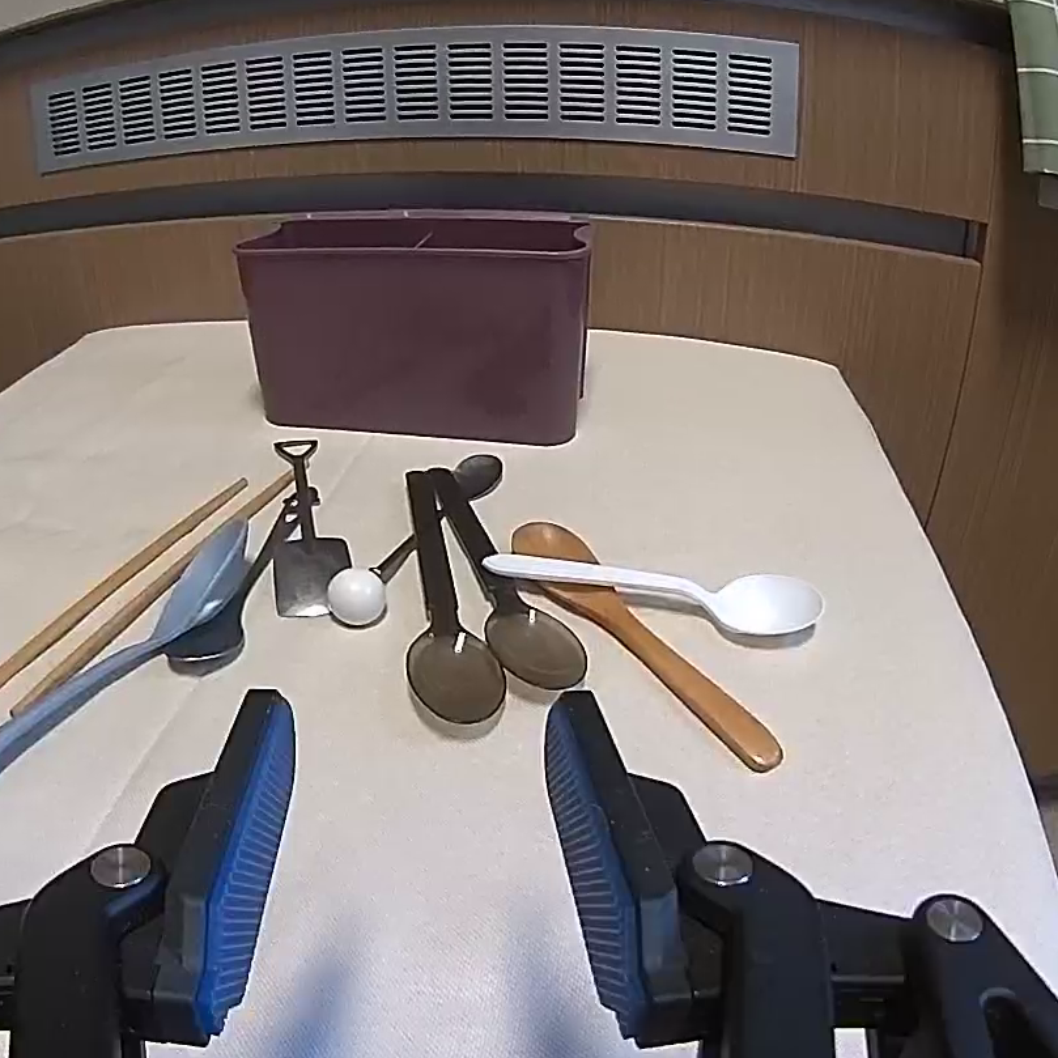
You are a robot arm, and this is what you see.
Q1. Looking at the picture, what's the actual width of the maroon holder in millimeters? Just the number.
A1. 181

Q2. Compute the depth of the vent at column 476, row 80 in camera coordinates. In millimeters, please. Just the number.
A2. 492

